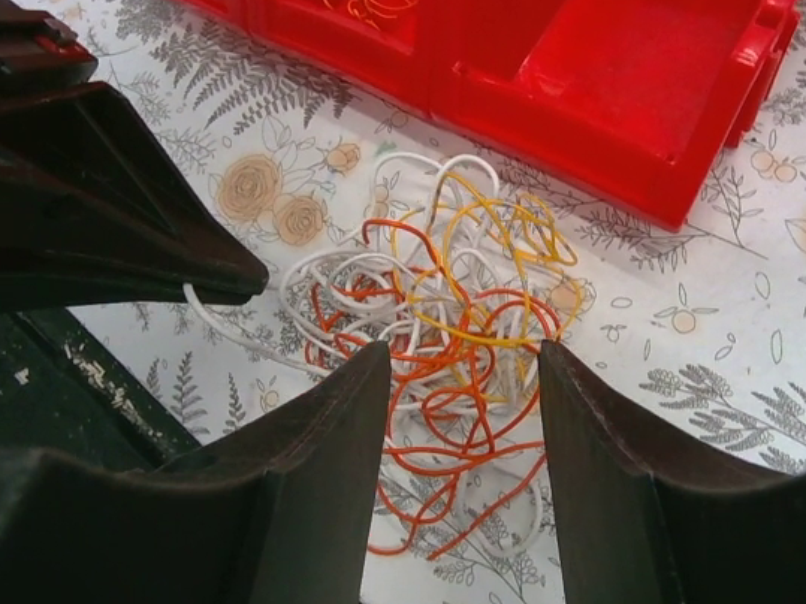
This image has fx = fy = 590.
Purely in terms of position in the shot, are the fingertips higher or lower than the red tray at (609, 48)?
lower
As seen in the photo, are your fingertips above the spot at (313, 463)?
yes
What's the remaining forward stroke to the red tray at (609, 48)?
0.183 metres
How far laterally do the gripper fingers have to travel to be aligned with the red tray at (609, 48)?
right 0.068 metres
